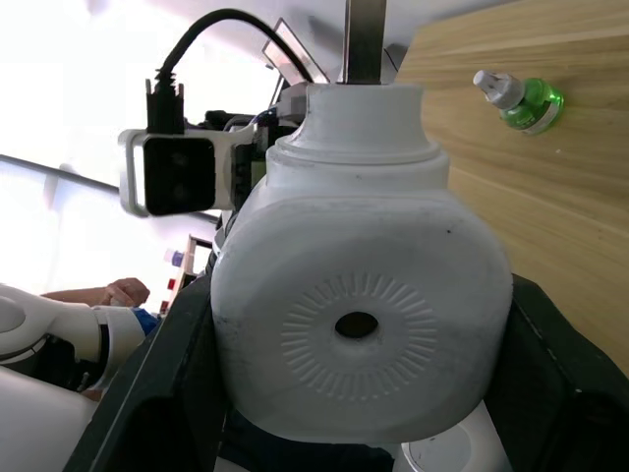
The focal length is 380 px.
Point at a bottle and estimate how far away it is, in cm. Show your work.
Position in the image: (529, 103)
Opposite edges: (473, 81), (558, 116)
Span in pixels = sqrt((558 - 473)^2 + (116 - 81)^2) = 92 px
Physical span: about 8.0 cm
Distance from the camera = focal length * physical span / span in pixels = 380 * 8.0 / 92 = 33.0 cm
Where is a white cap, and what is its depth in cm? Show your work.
Position in the image: (503, 88)
Opposite edges: (476, 72), (519, 101)
Span in pixels = sqrt((519 - 476)^2 + (101 - 72)^2) = 52 px
Physical span: about 4.5 cm
Distance from the camera = focal length * physical span / span in pixels = 380 * 4.5 / 52 = 32.9 cm
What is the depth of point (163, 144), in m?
0.190
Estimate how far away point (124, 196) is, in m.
0.203
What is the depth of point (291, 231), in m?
0.064
